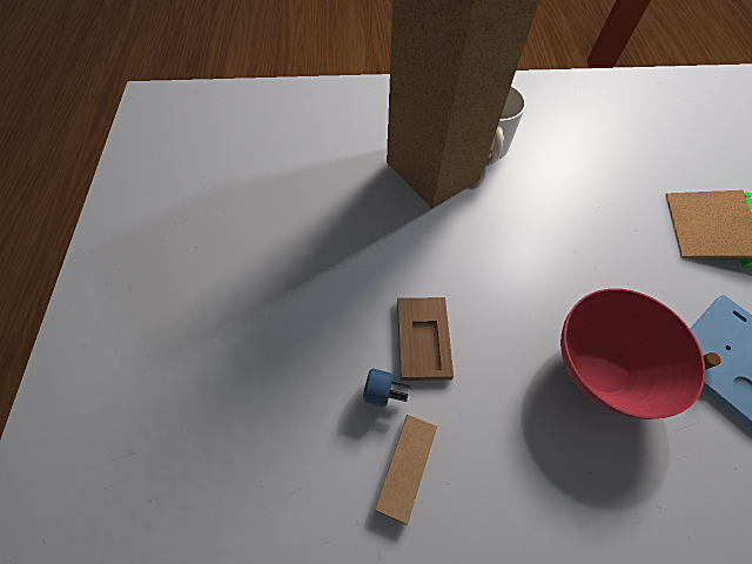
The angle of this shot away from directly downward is 28 degrees.
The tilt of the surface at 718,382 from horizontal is 0 degrees.
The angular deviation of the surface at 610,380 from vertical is 90 degrees.
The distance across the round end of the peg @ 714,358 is 1.3 cm.
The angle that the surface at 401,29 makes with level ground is 90 degrees.
